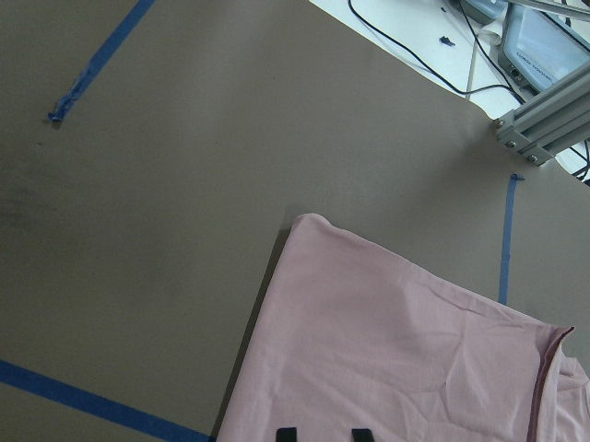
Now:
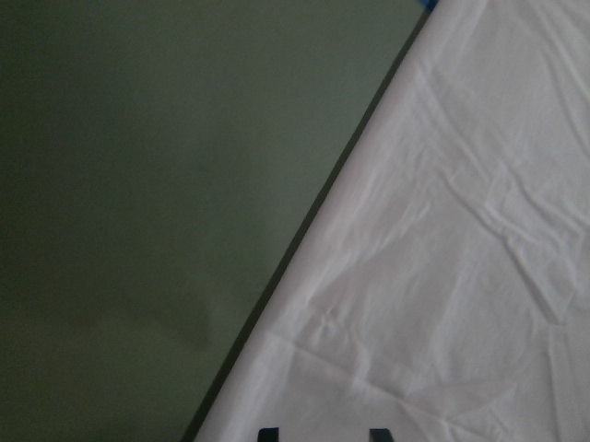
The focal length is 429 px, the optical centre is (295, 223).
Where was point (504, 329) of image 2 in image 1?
out of view
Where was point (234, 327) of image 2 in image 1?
out of view
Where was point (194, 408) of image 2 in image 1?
out of view
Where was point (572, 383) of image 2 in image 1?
out of view
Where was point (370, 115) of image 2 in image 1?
out of view
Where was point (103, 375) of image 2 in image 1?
out of view
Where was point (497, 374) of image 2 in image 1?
out of view
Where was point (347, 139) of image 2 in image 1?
out of view
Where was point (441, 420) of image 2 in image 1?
out of view
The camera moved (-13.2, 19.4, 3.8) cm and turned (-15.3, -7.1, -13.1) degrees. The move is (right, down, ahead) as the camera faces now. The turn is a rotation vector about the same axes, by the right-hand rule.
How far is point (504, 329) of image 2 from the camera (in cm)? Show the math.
Same point in image 1: out of view, so can't triangulate
Estimated depth ≈ 25.6 cm
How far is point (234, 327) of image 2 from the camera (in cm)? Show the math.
Same point in image 1: out of view, so can't triangulate
Estimated depth ≈ 20.2 cm
